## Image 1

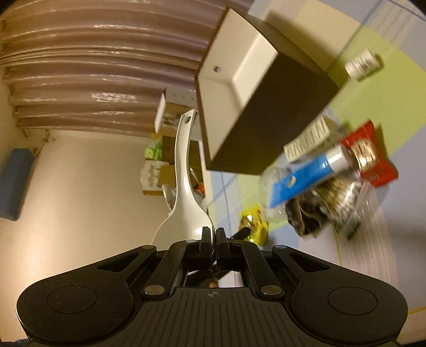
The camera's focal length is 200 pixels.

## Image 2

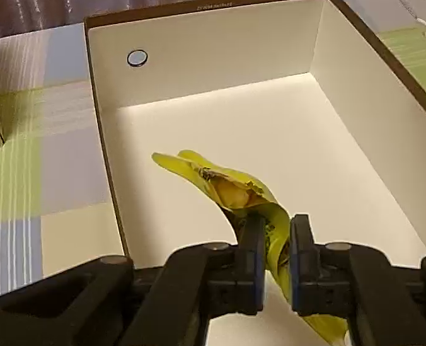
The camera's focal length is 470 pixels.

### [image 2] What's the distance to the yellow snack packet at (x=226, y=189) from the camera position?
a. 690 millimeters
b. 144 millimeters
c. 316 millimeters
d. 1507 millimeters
b. 144 millimeters

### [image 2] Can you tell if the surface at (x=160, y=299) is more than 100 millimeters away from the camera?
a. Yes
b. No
b. No

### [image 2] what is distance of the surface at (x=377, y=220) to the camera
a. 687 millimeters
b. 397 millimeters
b. 397 millimeters

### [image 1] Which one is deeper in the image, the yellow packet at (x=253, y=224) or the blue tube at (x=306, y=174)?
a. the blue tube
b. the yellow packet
b. the yellow packet

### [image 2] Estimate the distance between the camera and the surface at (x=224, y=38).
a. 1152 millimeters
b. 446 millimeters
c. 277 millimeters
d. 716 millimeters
b. 446 millimeters

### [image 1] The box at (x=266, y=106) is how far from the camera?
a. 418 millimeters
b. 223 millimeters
b. 223 millimeters

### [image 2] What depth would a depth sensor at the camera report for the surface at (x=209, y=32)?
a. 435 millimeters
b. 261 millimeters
a. 435 millimeters

